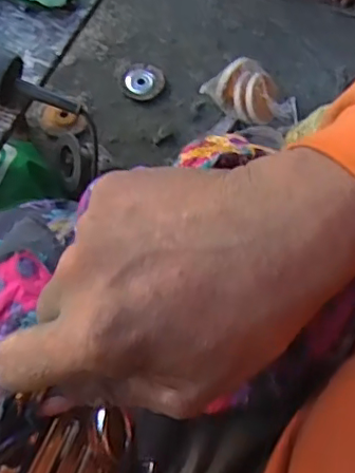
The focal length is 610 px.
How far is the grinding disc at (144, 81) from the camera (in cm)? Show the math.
Edge pixels: (122, 83), (165, 83)
True size ≈ 8.2 cm
Size in the image = 165 - 122 = 43 px
Distance from the camera = focal length · true size / size in the image = 610 · 8.2 / 43 = 116.3 cm
